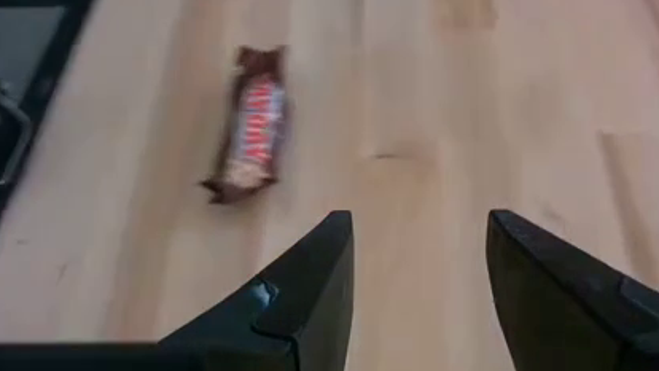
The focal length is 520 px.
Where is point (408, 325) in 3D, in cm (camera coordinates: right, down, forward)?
(3.6, 6.2, 23.5)

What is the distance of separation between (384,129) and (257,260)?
9.7cm

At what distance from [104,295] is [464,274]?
0.561ft

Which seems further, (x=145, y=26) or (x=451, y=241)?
(x=145, y=26)

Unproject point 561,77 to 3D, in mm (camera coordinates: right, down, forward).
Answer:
(135, -63, 288)

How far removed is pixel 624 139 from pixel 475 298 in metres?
0.12

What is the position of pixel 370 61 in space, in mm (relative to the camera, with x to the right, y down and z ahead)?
(25, -76, 312)

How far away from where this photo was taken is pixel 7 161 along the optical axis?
288mm

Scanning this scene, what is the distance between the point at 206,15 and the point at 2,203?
0.16 meters

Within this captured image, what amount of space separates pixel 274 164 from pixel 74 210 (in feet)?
0.36

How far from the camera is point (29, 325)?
10.27 inches

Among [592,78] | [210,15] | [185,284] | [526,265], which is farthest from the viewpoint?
[210,15]

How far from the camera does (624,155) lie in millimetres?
259

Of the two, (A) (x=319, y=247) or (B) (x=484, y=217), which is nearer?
(A) (x=319, y=247)

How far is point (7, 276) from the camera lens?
275mm

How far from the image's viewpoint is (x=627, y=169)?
255 millimetres

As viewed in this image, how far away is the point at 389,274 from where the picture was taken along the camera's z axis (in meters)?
0.25

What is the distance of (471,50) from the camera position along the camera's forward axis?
1.004 ft

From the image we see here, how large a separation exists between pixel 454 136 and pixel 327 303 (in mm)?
221

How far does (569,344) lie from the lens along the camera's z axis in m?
0.07

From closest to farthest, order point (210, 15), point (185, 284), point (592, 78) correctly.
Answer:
point (185, 284) → point (592, 78) → point (210, 15)

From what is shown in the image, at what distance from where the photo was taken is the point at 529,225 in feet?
0.32

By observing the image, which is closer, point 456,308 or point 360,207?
point 456,308
